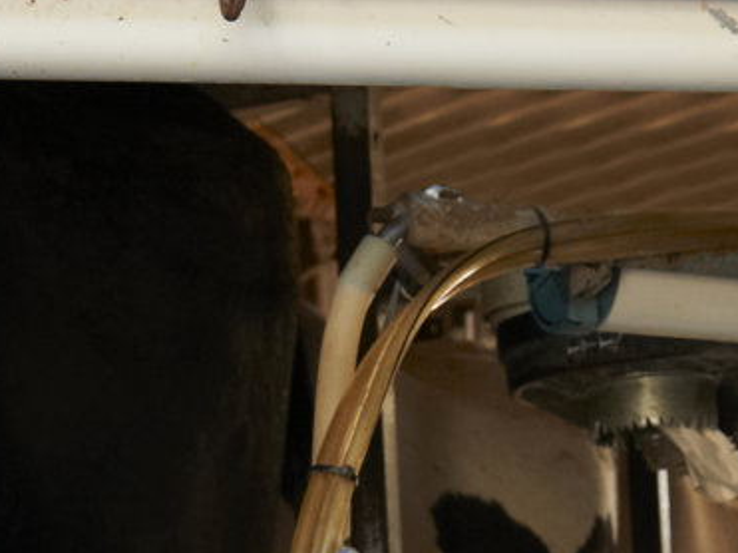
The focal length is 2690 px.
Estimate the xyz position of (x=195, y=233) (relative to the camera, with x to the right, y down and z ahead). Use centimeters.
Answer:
(-26, -6, 401)

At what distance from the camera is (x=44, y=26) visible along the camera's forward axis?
2.22 meters

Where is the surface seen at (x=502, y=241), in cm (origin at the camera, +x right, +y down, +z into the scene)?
(16, -4, 333)

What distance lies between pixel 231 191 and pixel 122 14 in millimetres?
1873

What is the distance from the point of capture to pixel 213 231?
159 inches

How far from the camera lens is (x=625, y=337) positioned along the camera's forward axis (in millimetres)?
3888

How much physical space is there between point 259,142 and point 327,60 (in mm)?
1944

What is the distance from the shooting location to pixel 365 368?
10.0 feet

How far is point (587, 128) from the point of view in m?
7.48

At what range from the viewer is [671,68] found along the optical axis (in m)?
2.31

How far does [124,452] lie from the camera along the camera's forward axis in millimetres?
3813

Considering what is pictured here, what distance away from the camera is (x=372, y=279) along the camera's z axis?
330 centimetres

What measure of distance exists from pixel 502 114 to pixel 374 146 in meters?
2.97

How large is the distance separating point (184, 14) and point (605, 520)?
4.68 metres

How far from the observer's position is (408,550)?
5848mm

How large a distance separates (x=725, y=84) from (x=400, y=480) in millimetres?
3550

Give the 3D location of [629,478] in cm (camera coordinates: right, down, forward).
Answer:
(63, 49, 649)
